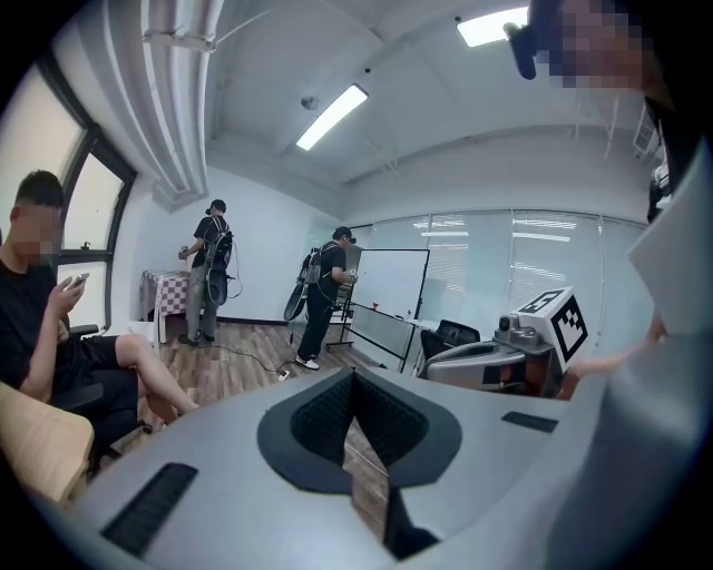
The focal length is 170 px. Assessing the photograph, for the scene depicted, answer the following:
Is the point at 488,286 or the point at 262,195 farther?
the point at 262,195

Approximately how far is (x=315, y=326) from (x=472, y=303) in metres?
1.796

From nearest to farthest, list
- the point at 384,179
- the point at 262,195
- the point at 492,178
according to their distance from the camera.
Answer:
the point at 492,178
the point at 262,195
the point at 384,179

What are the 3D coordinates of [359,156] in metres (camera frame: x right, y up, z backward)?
(0.145, 2.335, -2.563)

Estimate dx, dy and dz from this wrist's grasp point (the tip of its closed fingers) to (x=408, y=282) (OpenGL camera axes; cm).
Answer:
(67.2, 10.8, -183.6)

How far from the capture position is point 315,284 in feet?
5.918

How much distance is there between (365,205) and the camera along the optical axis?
10.482ft

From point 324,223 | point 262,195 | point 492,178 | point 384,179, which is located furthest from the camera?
point 324,223

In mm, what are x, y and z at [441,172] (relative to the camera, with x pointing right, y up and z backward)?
(1347, 1715, -2044)

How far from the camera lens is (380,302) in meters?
2.193

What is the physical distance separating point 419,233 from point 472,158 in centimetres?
134.6

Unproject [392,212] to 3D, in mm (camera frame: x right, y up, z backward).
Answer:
(705, 1275, -2680)

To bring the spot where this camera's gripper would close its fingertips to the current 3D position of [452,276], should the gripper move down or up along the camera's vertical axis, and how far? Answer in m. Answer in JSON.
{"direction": "up", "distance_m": 0.177}

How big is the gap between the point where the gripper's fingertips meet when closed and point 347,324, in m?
2.868

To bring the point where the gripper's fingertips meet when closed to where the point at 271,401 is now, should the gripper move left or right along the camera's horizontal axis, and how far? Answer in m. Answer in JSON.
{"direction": "left", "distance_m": 0.043}

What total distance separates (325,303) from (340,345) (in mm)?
1226

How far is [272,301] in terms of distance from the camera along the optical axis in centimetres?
290.9

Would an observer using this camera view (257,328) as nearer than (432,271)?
No

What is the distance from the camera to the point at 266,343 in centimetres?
222.0

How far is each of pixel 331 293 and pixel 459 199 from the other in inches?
80.67

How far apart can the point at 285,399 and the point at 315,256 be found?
1.867 metres

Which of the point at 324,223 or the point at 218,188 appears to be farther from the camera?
the point at 324,223

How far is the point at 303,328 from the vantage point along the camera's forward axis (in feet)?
10.357

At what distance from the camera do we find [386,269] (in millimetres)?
2216

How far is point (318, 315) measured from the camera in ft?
5.985

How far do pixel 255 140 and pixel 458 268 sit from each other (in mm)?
3894

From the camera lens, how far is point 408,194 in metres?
2.470
